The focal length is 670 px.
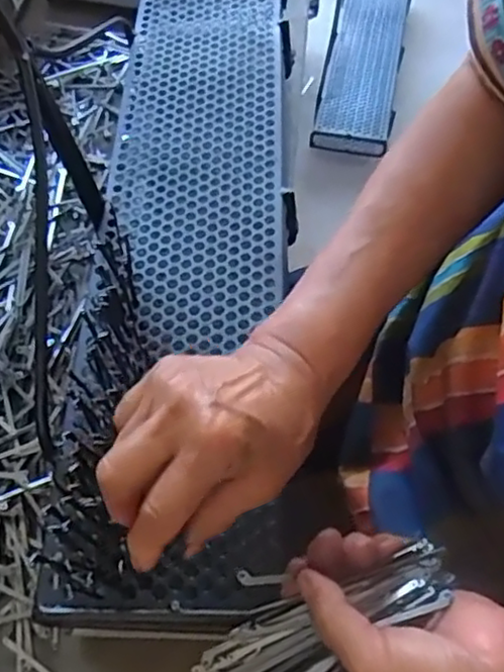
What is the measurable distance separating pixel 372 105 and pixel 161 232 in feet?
3.154

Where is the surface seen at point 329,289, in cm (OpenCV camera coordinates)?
(4.3, -2.6, 37.0)

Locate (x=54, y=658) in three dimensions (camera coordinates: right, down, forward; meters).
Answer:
(-0.129, 0.209, 0.446)

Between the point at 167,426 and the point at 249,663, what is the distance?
131 mm

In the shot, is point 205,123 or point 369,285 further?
point 205,123

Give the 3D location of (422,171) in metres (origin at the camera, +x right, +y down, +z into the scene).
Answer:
(0.096, -0.093, 0.375)

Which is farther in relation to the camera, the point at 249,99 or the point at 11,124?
the point at 11,124

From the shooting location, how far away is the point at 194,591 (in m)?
0.387

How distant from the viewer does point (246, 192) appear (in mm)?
520

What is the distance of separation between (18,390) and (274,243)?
0.220 m

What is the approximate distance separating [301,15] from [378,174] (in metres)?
0.486

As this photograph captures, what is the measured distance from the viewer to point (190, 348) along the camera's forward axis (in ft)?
1.487

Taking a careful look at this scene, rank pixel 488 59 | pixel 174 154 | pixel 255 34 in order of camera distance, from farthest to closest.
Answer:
pixel 255 34 > pixel 174 154 > pixel 488 59

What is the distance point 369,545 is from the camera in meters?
0.343

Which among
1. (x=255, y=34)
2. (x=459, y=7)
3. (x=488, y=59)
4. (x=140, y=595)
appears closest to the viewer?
(x=488, y=59)

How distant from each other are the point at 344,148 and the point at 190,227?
86.0 cm

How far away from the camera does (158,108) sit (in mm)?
566

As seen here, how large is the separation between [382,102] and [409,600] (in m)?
1.177

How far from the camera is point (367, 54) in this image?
4.552 feet

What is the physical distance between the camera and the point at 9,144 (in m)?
0.638

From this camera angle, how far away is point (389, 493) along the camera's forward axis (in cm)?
49.4

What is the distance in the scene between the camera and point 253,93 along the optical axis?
57.0 cm

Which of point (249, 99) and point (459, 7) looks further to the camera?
point (459, 7)
